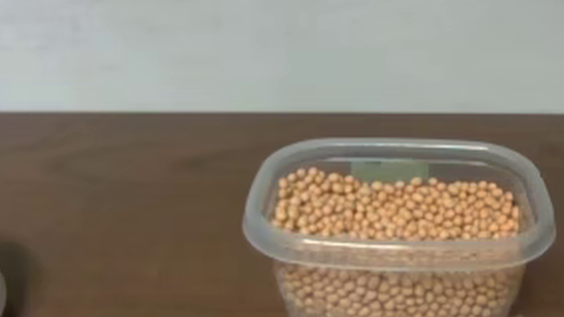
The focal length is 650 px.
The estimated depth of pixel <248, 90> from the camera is 24.0 inches.
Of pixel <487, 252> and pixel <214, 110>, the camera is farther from pixel <214, 110>.
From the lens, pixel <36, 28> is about 23.9 inches away.
